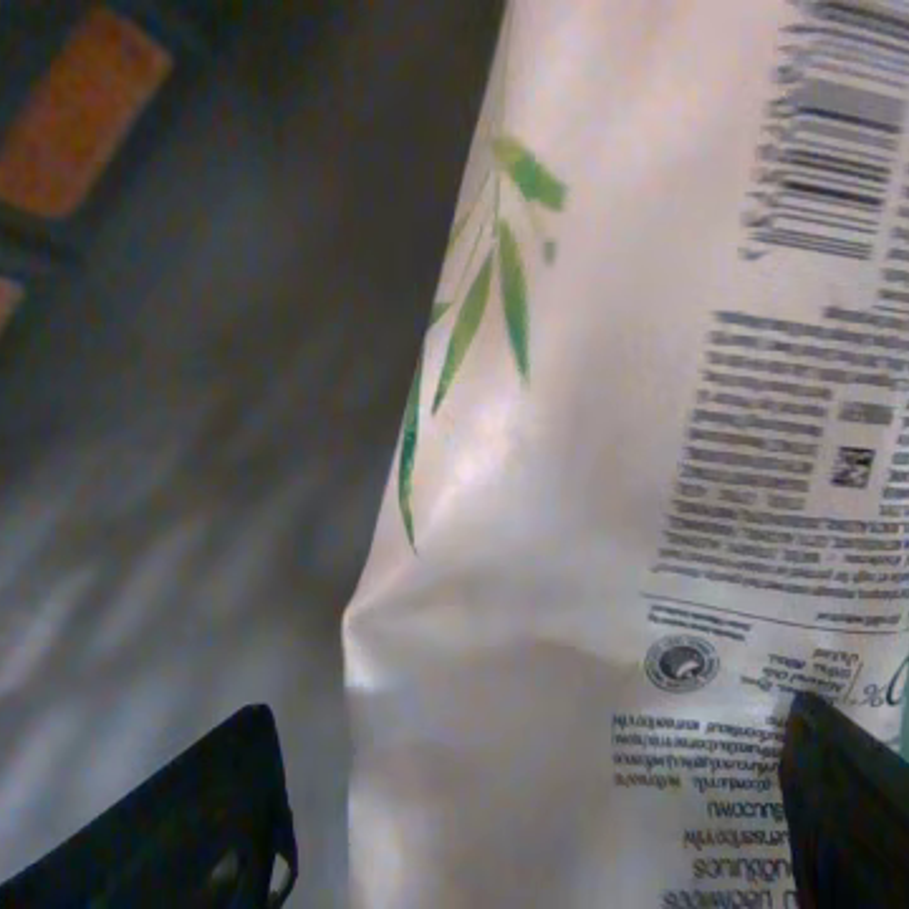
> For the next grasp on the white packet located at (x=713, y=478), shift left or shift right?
Right, I think.
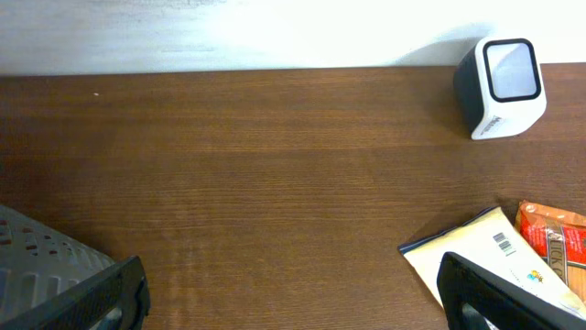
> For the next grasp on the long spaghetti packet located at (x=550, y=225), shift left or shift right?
Right, I think.
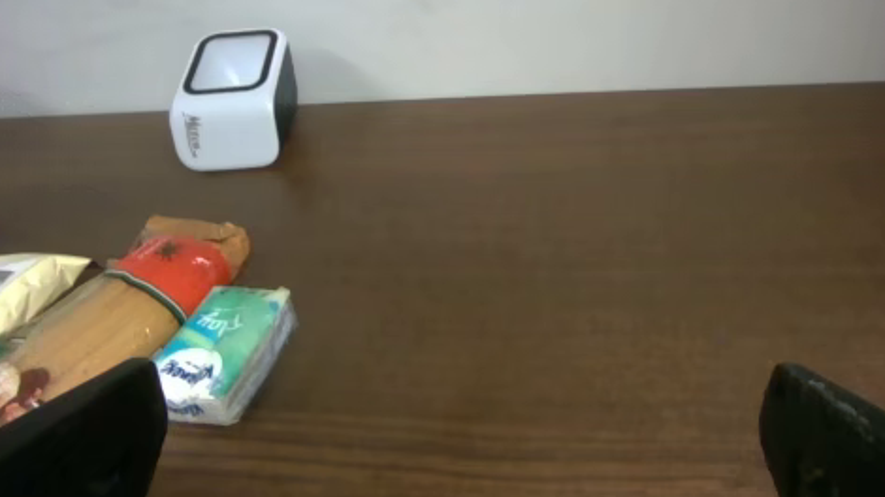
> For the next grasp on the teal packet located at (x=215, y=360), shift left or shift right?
Left, I think.
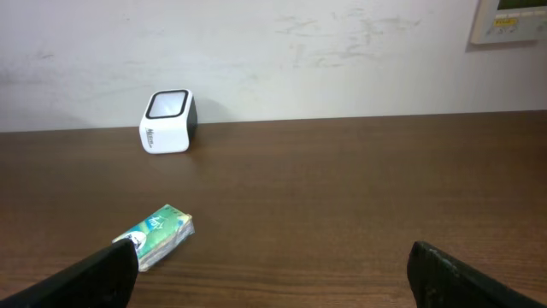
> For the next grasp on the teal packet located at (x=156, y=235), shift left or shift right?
Left, I think.
